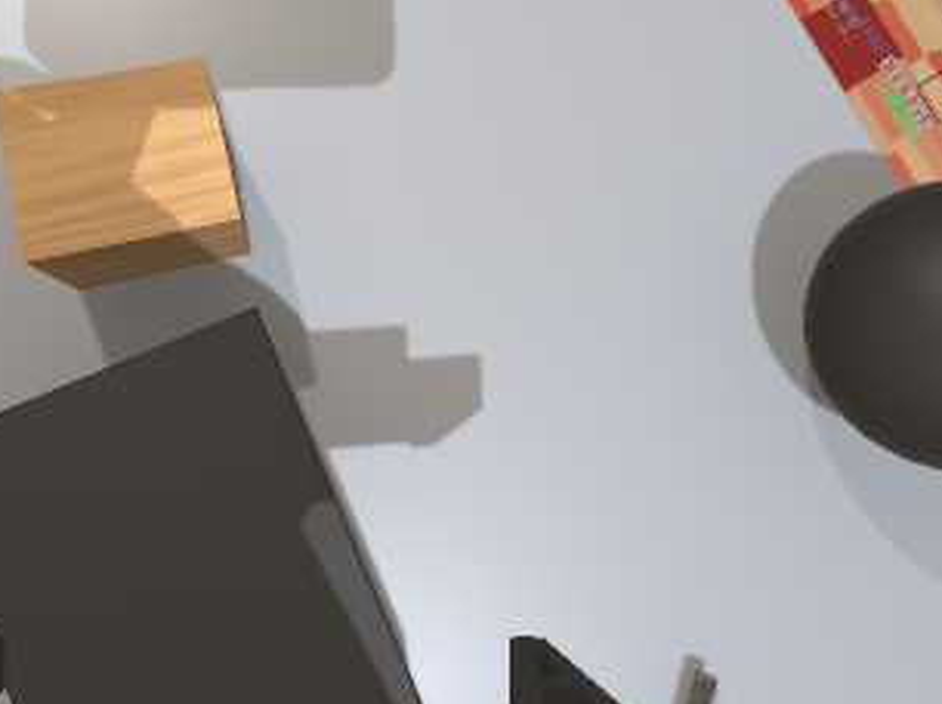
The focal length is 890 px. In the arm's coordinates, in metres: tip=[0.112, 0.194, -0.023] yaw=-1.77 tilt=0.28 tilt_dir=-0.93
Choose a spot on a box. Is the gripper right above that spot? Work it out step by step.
Box: at (171, 575)
Going straight down, the gripper lands at: (267, 589)
Offset right in the picture: about -0.018 m
Offset up in the picture: about 0.003 m
Picture right, in the arm's axes = (cos(yaw), sin(yaw)) = (cos(-1.77), sin(-1.77)) = (-0.198, -0.980)
Picture up, in the arm's axes = (-sin(yaw), cos(yaw)) = (0.980, -0.198)
Move = offset right * picture right + offset up * picture up = -0.018 * (-0.198, -0.980) + 0.003 * (0.980, -0.198) = (0.007, 0.017) m
Target = tip + move = (0.112, 0.194) + (0.007, 0.017) = (0.119, 0.211) m
Length of the move = sqrt(0.007^2 + 0.017^2) = 0.018 m
Lined up (within 0.02 m)? 0.018 < 0.02, so yes
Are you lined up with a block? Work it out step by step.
Block: at (121, 174)
Going straight down, the gripper lands at: (267, 589)
Offset right in the picture: about -0.029 m
Offset up in the picture: about 0.078 m
Picture right, in the arm's axes = (cos(yaw), sin(yaw)) = (cos(-1.77), sin(-1.77)) = (-0.198, -0.980)
Picture up, in the arm's axes = (-sin(yaw), cos(yaw)) = (0.980, -0.198)
Move = offset right * picture right + offset up * picture up = -0.029 * (-0.198, -0.980) + 0.078 * (0.980, -0.198) = (0.082, 0.013) m
Target = tip + move = (0.112, 0.194) + (0.082, 0.013) = (0.194, 0.207) m
Length of the move = sqrt(0.082^2 + 0.013^2) = 0.083 m
Lined up (within 0.02 m)? 0.083 >= 0.02, so no
